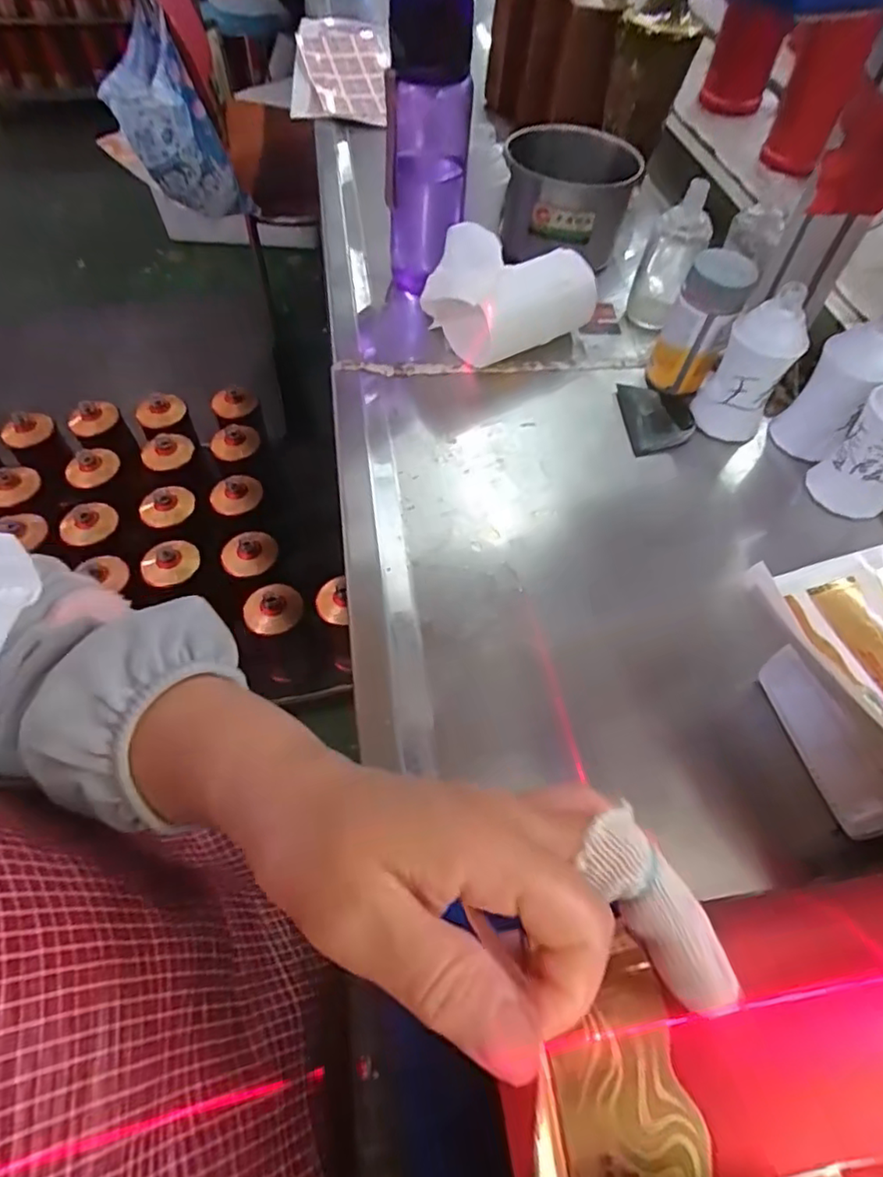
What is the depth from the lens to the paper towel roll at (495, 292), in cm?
55.9
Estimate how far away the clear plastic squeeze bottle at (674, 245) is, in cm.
57.2
